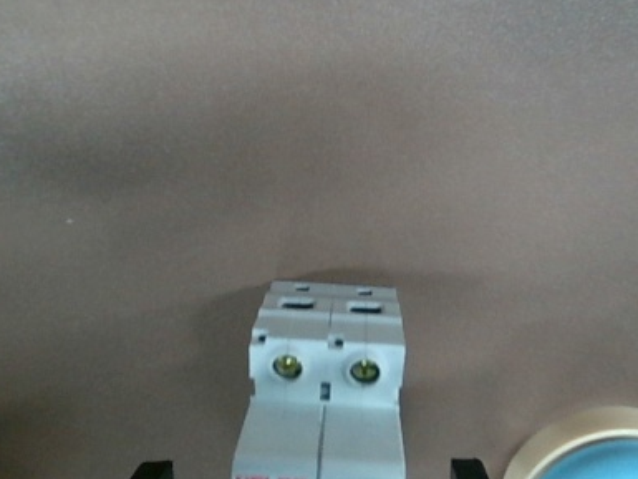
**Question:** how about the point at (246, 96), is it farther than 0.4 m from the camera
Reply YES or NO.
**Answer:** NO

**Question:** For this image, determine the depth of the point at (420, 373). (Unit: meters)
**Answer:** roughly 0.192 m

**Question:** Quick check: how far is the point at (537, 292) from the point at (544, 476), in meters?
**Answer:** roughly 0.054 m

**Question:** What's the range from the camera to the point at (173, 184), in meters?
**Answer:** roughly 0.180 m

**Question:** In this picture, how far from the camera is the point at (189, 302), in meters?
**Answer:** roughly 0.190 m

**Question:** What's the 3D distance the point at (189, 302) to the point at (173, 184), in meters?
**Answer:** roughly 0.035 m

